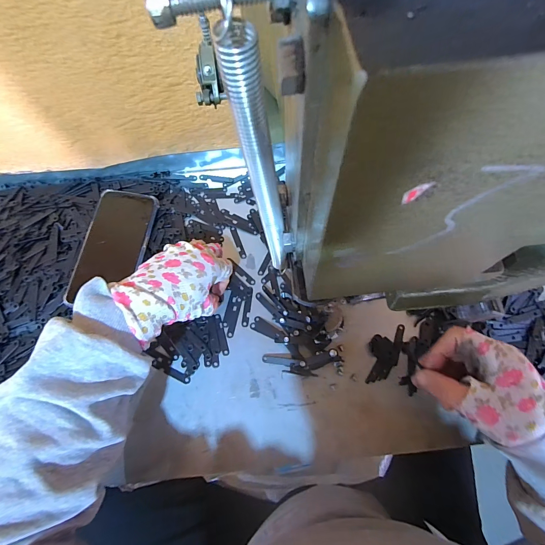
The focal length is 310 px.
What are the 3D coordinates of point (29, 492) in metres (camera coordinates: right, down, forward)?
(-0.163, 0.148, 0.210)

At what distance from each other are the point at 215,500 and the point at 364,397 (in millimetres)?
308

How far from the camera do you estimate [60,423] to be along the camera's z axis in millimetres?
231

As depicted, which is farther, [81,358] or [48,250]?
[48,250]

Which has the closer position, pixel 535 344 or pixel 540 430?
pixel 540 430

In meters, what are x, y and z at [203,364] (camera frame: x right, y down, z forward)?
(-0.082, 0.110, 0.372)

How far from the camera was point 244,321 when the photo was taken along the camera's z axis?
15.37 inches

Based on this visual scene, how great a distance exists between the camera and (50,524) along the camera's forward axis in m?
0.218

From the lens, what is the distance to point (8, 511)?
0.665 ft

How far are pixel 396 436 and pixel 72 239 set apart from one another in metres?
0.468

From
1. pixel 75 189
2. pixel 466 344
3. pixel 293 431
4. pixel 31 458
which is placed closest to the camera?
pixel 31 458

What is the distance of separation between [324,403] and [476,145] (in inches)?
13.30

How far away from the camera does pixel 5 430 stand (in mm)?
221

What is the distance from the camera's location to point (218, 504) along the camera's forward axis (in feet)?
1.547

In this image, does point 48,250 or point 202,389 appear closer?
point 202,389

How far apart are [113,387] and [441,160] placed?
0.280 metres

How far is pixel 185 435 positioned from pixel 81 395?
148 mm

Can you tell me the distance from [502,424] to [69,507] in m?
0.328

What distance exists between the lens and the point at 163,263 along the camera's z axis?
319 mm

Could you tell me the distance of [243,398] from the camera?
1.181ft

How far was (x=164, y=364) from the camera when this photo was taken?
0.374 meters

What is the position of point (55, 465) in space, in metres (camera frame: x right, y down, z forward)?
(-0.158, 0.140, 0.228)

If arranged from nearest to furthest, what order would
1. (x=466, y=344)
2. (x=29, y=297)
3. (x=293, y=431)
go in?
(x=466, y=344), (x=293, y=431), (x=29, y=297)
